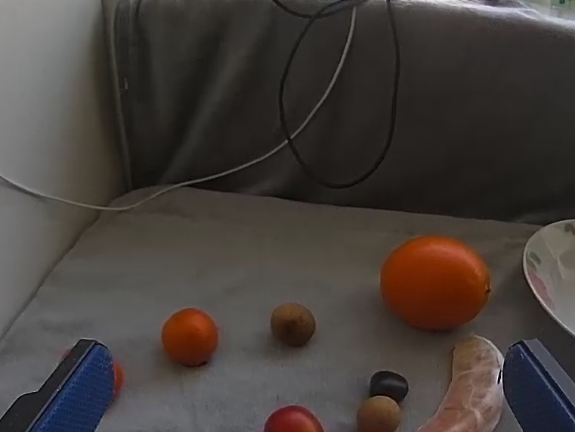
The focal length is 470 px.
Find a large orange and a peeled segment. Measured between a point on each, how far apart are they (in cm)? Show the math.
Large orange: pixel (433, 280), depth ≈ 29.0 cm
Peeled segment: pixel (462, 424), depth ≈ 22.5 cm
Difference across the image ≈ 7.2 cm
Depth difference = 29.0 − 22.5 = 6.5 cm
Straight-line distance = √(difference across the image² + depth difference²) = √(7.2² + 6.5²) = 9.7 cm
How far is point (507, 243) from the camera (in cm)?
40.0
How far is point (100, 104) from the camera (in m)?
0.415
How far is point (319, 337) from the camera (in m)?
0.309
